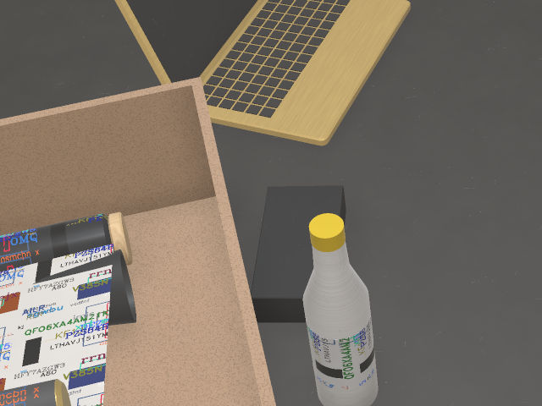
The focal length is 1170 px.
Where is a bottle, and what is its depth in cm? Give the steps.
Position in the image: (339, 320)
Edges: (305, 314), (369, 307)
Size in the image = sqrt((369 - 305)**2 + (314 - 307)**2) = 64 px
Actual size ~ 5.8 cm
Depth = focal length * actual size / size in the image = 1170 * 5.8 / 64 = 106.0 cm
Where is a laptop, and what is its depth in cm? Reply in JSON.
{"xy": [268, 57], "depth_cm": 154.1}
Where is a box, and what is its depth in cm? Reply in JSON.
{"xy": [289, 249], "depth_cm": 124.6}
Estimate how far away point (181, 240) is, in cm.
132.8
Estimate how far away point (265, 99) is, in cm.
147.7
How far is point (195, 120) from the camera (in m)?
1.292
